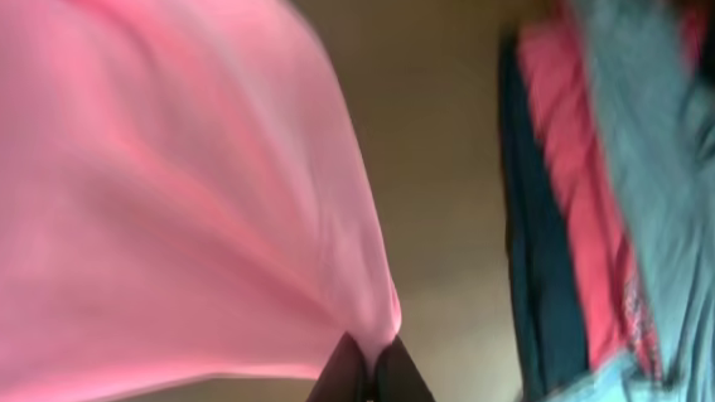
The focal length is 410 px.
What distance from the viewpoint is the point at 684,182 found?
0.407 m

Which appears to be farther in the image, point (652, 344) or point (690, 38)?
point (690, 38)

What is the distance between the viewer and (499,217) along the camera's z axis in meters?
0.451

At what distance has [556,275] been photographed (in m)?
0.422

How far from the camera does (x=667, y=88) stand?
421 mm

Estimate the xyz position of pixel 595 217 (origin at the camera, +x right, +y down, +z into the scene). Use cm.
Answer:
(25.3, 1.7, 42.5)

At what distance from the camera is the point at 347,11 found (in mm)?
482

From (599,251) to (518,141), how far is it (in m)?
0.144

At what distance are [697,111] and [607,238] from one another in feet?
0.533

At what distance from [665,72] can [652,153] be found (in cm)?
8.8

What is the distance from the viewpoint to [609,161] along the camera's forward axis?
0.428m

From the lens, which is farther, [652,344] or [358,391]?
[652,344]

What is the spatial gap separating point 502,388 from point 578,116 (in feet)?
1.014

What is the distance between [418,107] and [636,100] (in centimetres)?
23.1

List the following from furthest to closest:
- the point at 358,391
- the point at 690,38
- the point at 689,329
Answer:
1. the point at 690,38
2. the point at 689,329
3. the point at 358,391

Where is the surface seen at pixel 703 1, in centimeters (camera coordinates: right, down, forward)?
(39.8, -23.0, 45.7)

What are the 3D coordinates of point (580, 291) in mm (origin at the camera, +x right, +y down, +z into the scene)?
(232, 95, 417)

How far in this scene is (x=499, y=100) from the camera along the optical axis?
46.3 centimetres

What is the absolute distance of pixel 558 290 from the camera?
1.376 feet

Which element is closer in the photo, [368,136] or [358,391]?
[358,391]

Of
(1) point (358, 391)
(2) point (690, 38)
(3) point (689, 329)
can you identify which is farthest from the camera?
(2) point (690, 38)

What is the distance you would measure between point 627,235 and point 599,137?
4.22 inches

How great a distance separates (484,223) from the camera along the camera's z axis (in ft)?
1.481
